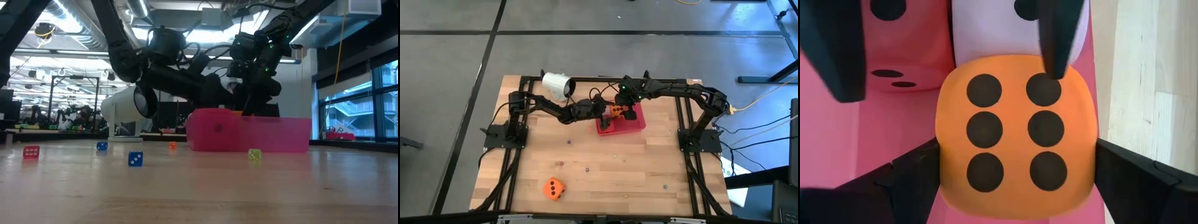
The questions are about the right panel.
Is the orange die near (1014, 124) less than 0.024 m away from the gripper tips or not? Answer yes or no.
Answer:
Yes.
